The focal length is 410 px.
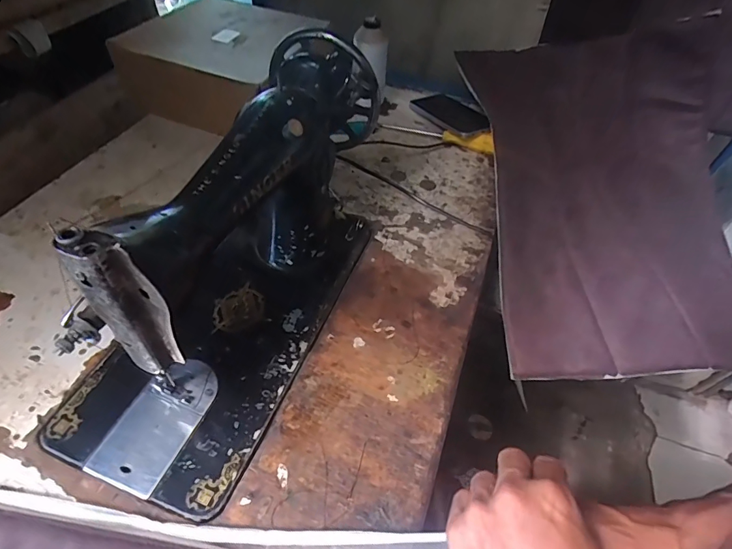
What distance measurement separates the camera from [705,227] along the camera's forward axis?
2.345 ft

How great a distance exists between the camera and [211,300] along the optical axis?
453mm

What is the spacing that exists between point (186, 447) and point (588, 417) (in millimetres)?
1169

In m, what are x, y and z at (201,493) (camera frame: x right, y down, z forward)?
(-0.132, 0.175, 0.331)

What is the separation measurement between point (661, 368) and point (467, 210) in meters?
0.30

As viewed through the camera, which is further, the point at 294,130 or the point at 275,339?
the point at 275,339

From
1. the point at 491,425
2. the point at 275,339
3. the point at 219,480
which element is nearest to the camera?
the point at 219,480

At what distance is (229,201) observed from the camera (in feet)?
1.06

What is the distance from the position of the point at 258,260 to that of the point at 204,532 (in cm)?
27.9

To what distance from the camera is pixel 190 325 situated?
1.398 feet

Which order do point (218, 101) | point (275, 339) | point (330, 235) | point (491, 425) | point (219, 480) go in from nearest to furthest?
1. point (219, 480)
2. point (275, 339)
3. point (330, 235)
4. point (218, 101)
5. point (491, 425)

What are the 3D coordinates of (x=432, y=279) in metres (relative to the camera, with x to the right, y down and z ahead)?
(0.079, 0.006, 0.493)

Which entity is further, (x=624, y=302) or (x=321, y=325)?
(x=624, y=302)

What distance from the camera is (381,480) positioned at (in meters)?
0.34

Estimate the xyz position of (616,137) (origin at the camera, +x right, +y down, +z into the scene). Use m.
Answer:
(0.457, -0.250, 0.751)

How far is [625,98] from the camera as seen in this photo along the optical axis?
75.3 cm

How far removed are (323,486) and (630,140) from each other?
2.578ft

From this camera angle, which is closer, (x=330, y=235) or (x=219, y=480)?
(x=219, y=480)

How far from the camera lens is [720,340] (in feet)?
1.65

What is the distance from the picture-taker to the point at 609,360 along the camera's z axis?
19.59 inches

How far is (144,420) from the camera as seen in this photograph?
0.36 m

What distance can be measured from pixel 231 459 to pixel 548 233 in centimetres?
50.0

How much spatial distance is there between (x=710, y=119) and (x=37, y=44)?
43.53 inches
